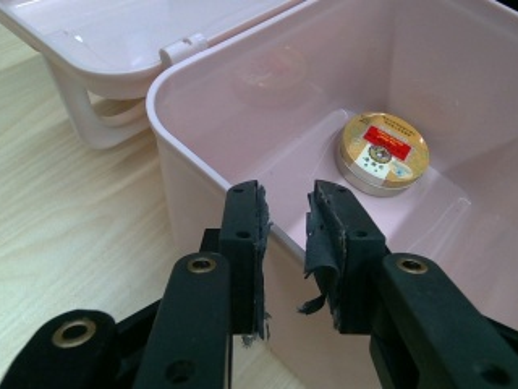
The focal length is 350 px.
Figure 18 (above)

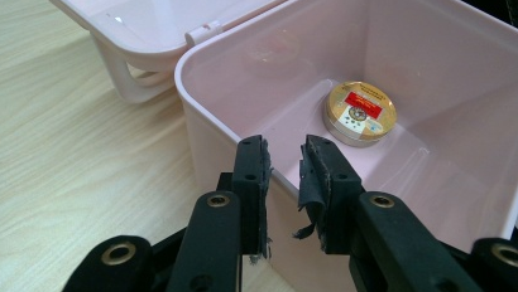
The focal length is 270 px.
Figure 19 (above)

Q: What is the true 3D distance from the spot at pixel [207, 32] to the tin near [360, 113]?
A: 17.9 cm
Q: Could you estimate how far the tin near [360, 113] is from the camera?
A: 26.7 cm
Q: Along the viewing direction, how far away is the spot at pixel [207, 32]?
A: 14.4 cm
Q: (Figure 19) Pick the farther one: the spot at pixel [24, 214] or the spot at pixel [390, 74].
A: the spot at pixel [390, 74]
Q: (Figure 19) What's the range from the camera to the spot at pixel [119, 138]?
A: 24.7 cm
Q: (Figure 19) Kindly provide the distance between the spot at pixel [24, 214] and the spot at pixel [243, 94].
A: 18.7 cm
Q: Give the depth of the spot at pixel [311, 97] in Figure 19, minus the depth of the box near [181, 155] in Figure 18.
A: 20.3 cm
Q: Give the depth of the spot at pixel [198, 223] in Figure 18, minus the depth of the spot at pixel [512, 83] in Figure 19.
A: -4.4 cm
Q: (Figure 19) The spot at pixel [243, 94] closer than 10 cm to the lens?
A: no
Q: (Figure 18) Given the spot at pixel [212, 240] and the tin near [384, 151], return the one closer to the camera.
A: the spot at pixel [212, 240]
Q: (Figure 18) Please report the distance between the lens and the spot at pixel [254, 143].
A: 24.4 cm
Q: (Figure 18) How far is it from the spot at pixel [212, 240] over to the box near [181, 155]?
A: 2.9 cm
